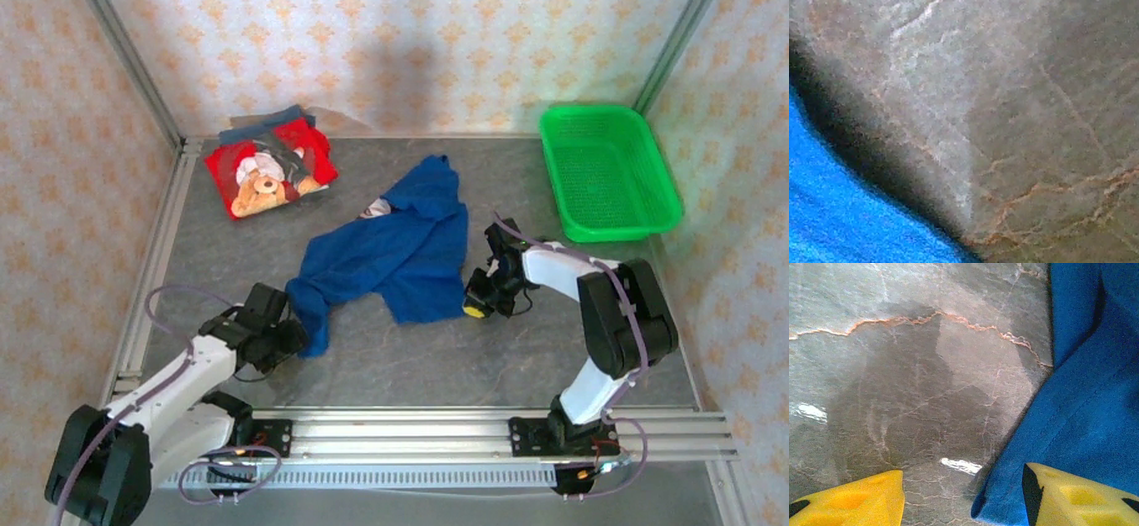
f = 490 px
- point (x=842, y=160) observed depth: 86 mm.
- nearer to lens (point (x=1128, y=94) / point (x=858, y=154)): Point (x=1128, y=94).
- camera range to point (x=1038, y=138): 65 mm.
- point (x=954, y=30) depth: 61 mm.
- point (x=1115, y=191) depth (from camera): 64 mm.
- camera range to point (x=1069, y=160): 65 mm.
- point (x=1069, y=160) distance from point (x=1115, y=191): 7 mm.
